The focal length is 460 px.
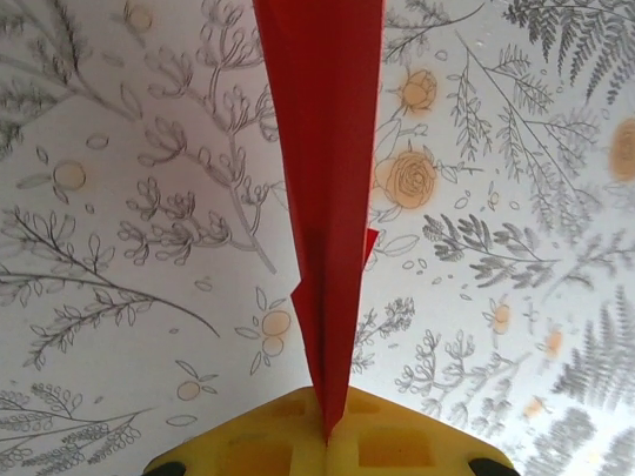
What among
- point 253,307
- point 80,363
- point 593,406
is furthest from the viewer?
point 593,406

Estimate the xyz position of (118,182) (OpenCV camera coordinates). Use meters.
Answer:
(-0.066, -0.018, 0.152)

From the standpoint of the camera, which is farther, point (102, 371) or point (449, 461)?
point (102, 371)

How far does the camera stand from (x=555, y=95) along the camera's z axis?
0.814 ft

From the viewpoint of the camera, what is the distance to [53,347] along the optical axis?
0.152 m

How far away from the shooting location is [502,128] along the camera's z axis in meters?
0.233

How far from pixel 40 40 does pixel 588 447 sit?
0.405m

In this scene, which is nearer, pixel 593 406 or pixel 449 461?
pixel 449 461

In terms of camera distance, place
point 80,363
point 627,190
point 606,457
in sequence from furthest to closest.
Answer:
point 606,457
point 627,190
point 80,363

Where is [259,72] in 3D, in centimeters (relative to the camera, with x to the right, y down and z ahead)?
(-2.1, -6.1, 16.8)

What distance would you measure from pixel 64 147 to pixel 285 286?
0.094m

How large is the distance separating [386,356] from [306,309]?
0.513ft

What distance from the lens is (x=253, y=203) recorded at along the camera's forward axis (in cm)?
17.6

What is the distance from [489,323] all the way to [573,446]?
0.148 metres

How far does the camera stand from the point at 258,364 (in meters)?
0.190

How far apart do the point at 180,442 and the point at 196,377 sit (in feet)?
0.088

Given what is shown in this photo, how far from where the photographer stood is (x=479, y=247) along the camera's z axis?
240mm

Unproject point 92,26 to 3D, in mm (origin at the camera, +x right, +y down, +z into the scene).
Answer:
(-70, -65, 141)

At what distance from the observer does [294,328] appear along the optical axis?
0.195m

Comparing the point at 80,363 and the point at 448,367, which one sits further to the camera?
the point at 448,367

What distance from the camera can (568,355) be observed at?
0.980 ft

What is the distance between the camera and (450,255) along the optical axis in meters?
0.231

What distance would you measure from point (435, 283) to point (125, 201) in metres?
0.149
